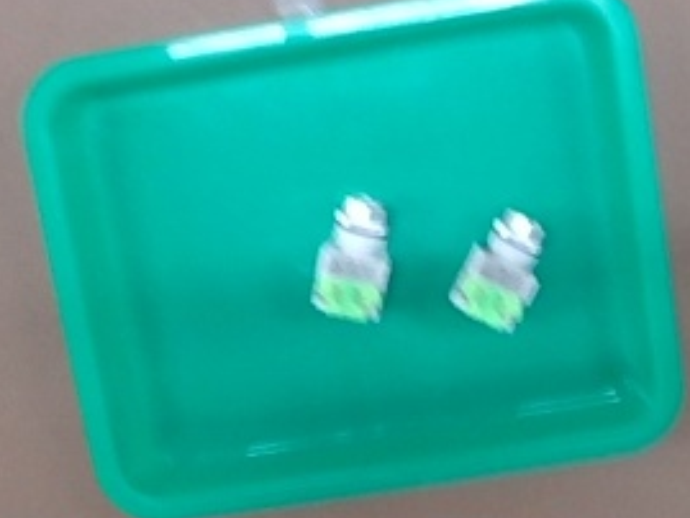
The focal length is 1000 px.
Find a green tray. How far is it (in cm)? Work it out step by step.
Pixel: (196, 162)
Opposite edges: (59, 302), (659, 202)
Size in pixels = √((659 - 59)² + (302 - 202)²) = 608 px
Real size ≈ 33.1 cm
Depth = focal length · real size / size in pixels = 1000 · 33.1 / 608 = 54.4 cm
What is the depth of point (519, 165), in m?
0.561
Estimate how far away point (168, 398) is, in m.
0.579
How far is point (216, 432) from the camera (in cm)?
58.1
